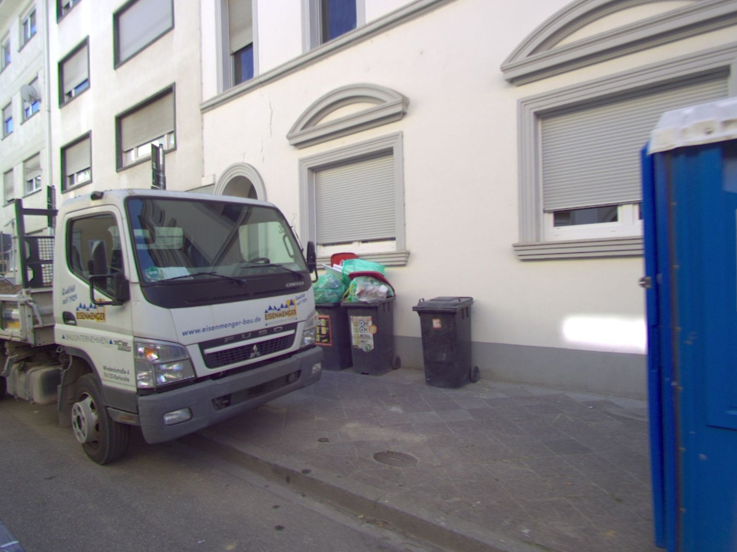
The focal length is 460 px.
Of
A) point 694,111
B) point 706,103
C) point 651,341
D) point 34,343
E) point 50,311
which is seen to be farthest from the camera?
point 34,343

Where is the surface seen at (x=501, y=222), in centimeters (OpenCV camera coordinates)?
(163, -64, 582)

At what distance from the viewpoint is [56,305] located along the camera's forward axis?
4.37m

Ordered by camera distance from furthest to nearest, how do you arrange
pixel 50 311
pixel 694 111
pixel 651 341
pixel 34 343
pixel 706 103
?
pixel 34 343 > pixel 651 341 > pixel 50 311 > pixel 706 103 > pixel 694 111

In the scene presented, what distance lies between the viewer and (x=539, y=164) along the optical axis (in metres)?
5.62

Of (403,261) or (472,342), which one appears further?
(403,261)

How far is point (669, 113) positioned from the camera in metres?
2.26

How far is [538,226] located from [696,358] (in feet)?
6.50

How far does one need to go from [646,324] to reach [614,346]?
38 centimetres

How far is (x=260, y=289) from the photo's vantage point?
3.93 m

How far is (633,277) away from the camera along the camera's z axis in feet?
16.3

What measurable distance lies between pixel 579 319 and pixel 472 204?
1845 mm

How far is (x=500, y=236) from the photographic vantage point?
579cm

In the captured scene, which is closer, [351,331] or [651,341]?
[651,341]

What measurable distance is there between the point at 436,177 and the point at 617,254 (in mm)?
2366

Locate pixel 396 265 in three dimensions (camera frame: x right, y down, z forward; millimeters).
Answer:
(400, -144, 6755)

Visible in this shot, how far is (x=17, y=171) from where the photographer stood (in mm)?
17807

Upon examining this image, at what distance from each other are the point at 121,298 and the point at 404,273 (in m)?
4.18

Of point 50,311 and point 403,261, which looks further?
point 403,261

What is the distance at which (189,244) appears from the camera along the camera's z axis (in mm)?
5110

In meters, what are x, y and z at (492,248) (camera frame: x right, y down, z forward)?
(1.53, -0.33, 5.86)

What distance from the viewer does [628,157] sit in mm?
5147

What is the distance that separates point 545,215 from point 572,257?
0.62 meters
